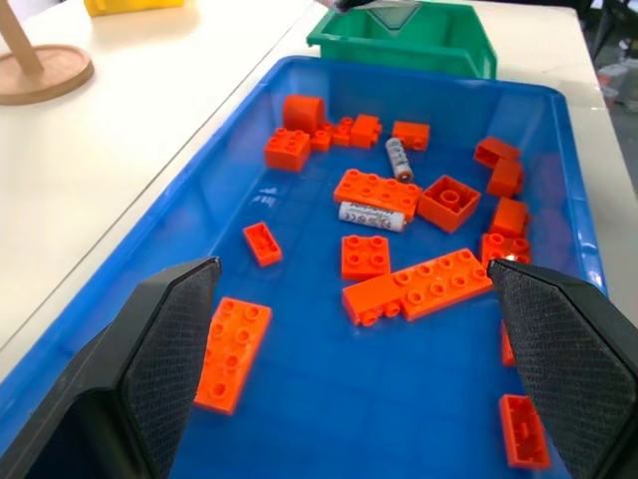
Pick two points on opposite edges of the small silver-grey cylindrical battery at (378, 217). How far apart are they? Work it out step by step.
Real size ≈ 4.6 cm
Opposite edges: (339, 209), (404, 223)
Size in the image = sqrt((404 - 339)^2 + (223 - 209)^2) = 66 px
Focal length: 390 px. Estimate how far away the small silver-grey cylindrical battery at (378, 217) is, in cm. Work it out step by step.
Distance from the camera = focal length * real size / size in the image = 390 * 4.6 / 66 = 27.2 cm
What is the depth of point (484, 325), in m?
0.23
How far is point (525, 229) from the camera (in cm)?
26.3
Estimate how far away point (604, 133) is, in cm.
37.0
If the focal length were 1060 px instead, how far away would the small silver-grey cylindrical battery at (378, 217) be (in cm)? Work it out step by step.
Distance from the camera = focal length * real size / size in the image = 1060 * 4.6 / 66 = 73.9 cm
